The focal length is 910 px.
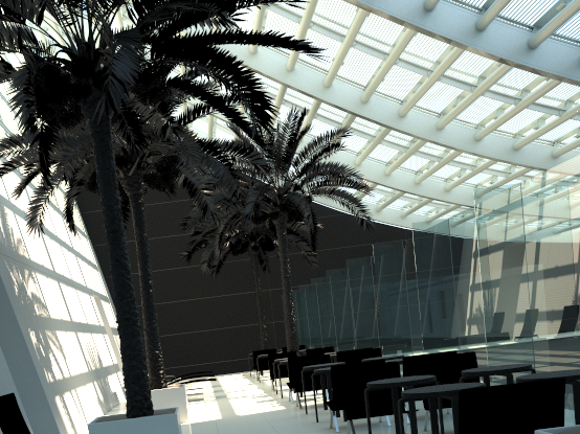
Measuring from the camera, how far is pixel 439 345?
1303cm

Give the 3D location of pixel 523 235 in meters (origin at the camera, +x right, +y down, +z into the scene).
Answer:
(2.50, 0.24, 10.39)

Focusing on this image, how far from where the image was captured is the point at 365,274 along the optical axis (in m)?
18.8

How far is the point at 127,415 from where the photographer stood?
10.3 meters

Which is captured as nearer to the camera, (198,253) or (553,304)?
(553,304)

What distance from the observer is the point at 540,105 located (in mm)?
20734

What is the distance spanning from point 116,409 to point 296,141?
25.5ft

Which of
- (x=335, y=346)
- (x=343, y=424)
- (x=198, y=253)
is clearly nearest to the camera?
(x=343, y=424)

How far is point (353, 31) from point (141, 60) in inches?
380

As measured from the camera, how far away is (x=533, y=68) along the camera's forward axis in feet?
57.4

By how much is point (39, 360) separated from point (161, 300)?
20.3 m

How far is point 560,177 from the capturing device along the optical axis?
370 inches

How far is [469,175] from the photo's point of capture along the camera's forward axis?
27159 millimetres

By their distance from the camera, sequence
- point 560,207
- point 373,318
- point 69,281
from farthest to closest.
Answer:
point 69,281 → point 373,318 → point 560,207

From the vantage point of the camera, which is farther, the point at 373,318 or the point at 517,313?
the point at 373,318

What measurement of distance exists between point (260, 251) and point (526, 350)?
78.4ft

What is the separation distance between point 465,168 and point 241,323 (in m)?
11.8

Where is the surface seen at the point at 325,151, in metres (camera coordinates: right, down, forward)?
(0.81, -1.50, 23.31)

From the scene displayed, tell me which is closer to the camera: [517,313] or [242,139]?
[517,313]

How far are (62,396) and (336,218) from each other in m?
21.5

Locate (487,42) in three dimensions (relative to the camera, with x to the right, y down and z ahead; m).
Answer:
(3.34, -2.86, 17.45)

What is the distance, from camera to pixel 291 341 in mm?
23730

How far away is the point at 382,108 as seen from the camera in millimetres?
23446
